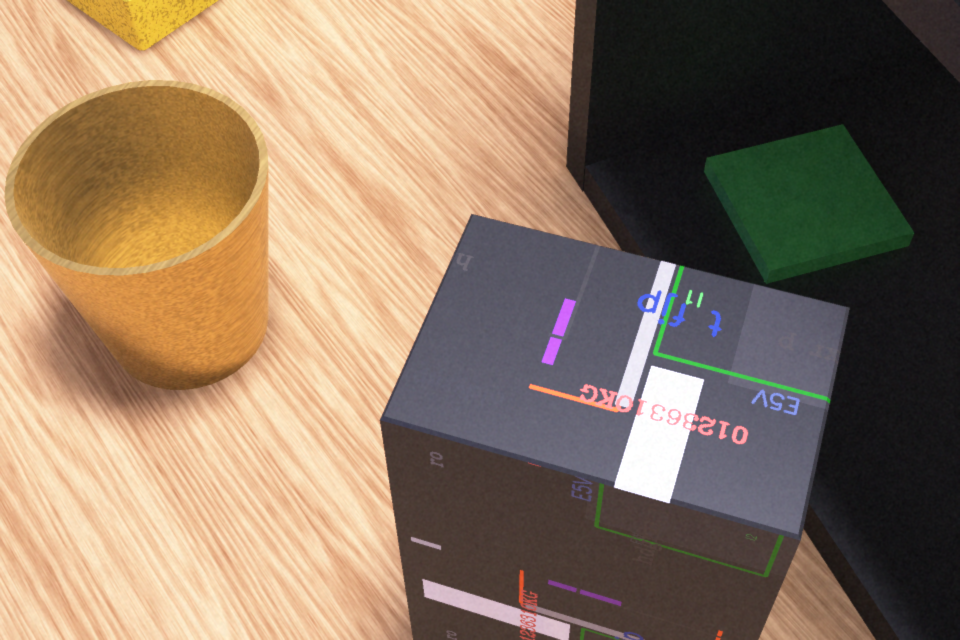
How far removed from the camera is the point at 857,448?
456 mm

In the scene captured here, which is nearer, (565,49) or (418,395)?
(418,395)

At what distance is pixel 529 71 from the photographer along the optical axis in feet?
1.943

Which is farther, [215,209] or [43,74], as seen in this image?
[43,74]

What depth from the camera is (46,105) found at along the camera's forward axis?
584mm

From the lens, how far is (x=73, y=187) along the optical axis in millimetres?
472

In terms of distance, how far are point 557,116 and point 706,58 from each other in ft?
0.274

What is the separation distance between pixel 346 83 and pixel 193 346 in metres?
0.177

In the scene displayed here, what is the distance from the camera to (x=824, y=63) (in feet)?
1.807

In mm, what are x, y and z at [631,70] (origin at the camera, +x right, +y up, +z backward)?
(59, 98, -502)

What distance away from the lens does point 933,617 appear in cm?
41.9

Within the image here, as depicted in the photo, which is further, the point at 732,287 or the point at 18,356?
the point at 18,356

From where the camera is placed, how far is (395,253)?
0.531 metres

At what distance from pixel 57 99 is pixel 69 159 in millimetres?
135

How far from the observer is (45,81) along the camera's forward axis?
59.3 centimetres

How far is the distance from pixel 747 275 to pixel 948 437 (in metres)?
0.097

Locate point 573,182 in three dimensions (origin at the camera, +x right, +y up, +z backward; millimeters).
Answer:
(40, 59, -552)
